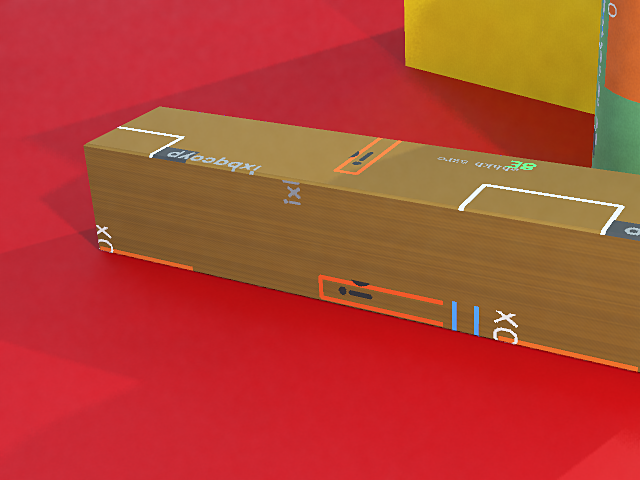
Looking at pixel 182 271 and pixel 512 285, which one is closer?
pixel 512 285

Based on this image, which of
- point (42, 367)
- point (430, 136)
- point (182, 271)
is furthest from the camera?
point (430, 136)

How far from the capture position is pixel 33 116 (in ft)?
1.653

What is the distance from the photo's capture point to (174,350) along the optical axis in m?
0.307

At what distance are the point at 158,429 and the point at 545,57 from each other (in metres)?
0.279

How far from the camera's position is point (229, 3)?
69.0 centimetres

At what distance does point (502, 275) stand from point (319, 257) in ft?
0.190

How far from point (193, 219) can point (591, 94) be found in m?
0.207

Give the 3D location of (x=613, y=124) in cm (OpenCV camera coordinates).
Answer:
(9.3, -3.7, 34.2)

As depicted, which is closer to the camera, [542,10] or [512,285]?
[512,285]

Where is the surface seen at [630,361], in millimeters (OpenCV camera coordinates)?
(82, 32, 283)

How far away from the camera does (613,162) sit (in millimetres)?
347

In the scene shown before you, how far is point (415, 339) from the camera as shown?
12.00 inches

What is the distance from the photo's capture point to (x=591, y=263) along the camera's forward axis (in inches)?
10.89

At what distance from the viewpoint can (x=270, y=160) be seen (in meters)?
0.328

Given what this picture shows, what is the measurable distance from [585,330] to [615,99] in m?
0.089

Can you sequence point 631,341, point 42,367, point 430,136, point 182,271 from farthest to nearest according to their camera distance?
1. point 430,136
2. point 182,271
3. point 42,367
4. point 631,341

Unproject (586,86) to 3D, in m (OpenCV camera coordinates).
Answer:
(0.115, -0.066, 0.464)

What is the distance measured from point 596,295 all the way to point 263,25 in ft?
1.299

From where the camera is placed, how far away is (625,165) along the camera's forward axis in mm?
341

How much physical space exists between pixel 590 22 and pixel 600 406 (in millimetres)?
229

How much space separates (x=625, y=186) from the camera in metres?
0.296
